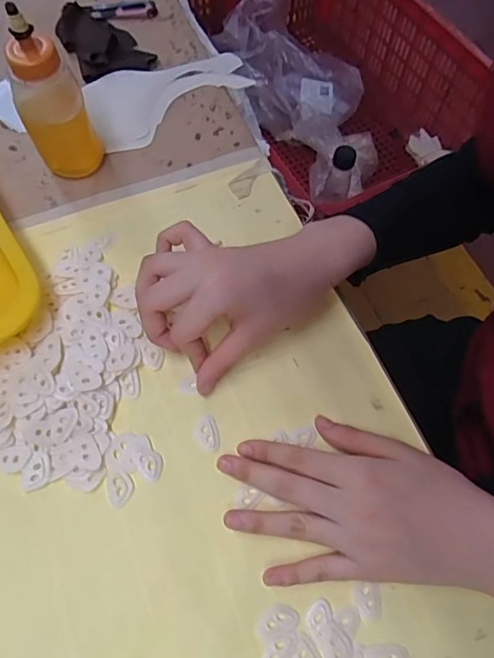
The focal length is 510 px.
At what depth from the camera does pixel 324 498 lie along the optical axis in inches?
12.13

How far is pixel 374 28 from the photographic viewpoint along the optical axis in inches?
39.54

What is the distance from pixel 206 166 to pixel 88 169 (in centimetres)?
10.2

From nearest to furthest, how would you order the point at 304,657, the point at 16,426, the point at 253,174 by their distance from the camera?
the point at 304,657, the point at 16,426, the point at 253,174

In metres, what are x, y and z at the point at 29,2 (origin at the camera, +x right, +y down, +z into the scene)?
(-0.233, -0.350, 0.548)

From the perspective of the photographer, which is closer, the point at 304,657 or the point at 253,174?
the point at 304,657

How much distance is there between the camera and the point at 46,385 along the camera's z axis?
0.35 meters

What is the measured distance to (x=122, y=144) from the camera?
46.2 cm

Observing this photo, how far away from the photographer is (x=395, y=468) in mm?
309

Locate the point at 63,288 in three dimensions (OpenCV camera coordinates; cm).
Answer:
(-14.1, -3.1, 39.2)

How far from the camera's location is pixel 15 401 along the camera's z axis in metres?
0.35

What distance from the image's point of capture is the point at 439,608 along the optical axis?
31.0cm

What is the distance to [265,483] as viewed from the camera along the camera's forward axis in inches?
12.69

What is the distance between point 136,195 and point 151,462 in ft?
0.75

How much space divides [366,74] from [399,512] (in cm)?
101.9

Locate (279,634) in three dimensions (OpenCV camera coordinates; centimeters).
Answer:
(1.9, 18.1, 30.2)

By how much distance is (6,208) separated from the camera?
0.42 metres

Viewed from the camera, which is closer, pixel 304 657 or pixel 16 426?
pixel 304 657

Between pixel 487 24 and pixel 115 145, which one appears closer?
pixel 115 145

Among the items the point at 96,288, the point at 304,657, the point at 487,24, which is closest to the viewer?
the point at 304,657

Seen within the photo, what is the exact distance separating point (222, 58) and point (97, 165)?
0.586 feet

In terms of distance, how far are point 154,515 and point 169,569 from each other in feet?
0.11

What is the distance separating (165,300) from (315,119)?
2.179 ft
